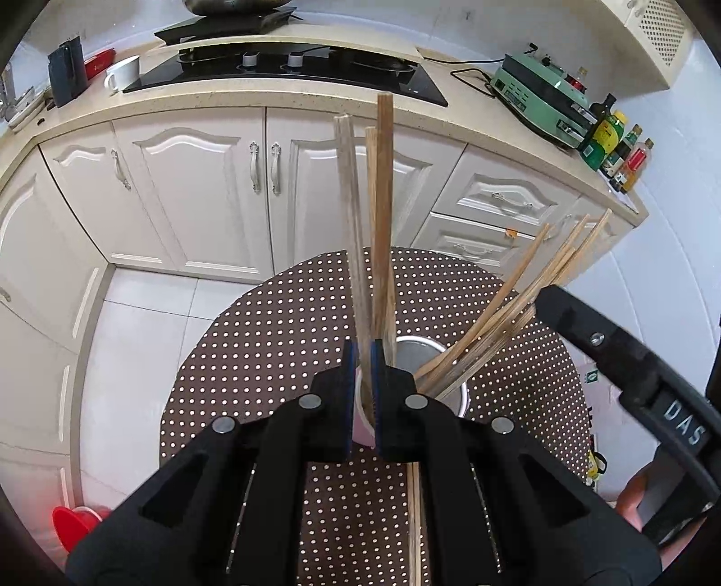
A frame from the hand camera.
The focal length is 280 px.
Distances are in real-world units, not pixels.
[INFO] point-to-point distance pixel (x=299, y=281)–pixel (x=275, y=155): 13.3 inches
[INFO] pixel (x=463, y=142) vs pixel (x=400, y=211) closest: pixel (x=463, y=142)
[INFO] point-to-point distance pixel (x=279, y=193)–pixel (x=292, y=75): 10.7 inches
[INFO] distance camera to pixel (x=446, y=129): 17.7 inches
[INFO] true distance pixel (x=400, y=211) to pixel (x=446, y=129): 9.8 inches
